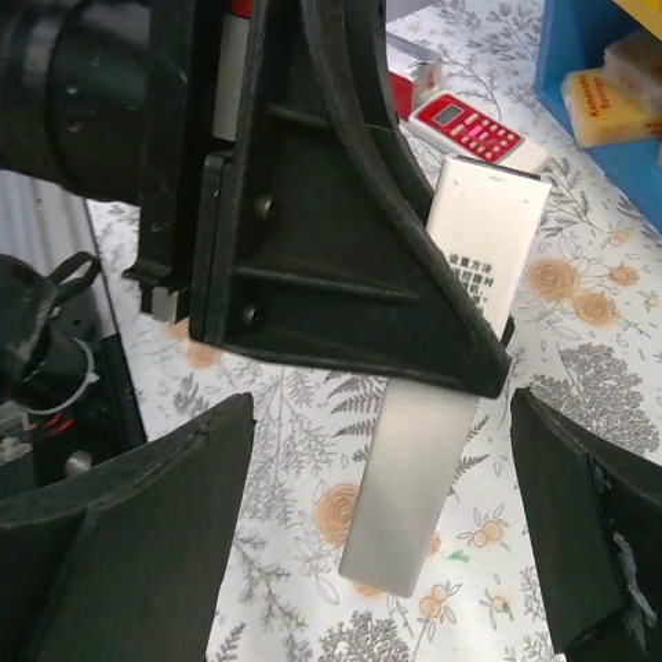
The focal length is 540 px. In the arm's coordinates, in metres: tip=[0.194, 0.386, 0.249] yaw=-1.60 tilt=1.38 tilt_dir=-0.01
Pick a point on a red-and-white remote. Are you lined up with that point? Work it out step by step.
Red-and-white remote: pixel (448, 123)
Going straight down, the gripper lands at: (391, 434)
Gap right in the image ≈ 0.034 m
Gap up in the image ≈ 0.358 m
Image right, in the arm's axes = (cos(yaw), sin(yaw)) = (cos(-1.60), sin(-1.60)) = (-0.029, -1.000)
Image up, in the arm's axes = (-sin(yaw), cos(yaw)) = (1.000, -0.029)
Move = gap right × image right + gap up × image up = 0.034 × (-0.029, -1.000) + 0.358 × (1.000, -0.029) = (0.357, -0.044) m
Goal = tip + move = (0.194, 0.386) + (0.357, -0.044) = (0.551, 0.342) m
Length of the move = √(0.357² + (-0.044)²) = 0.360 m
Lined up (within 0.02 m)? 0.360 ≥ 0.02, so no
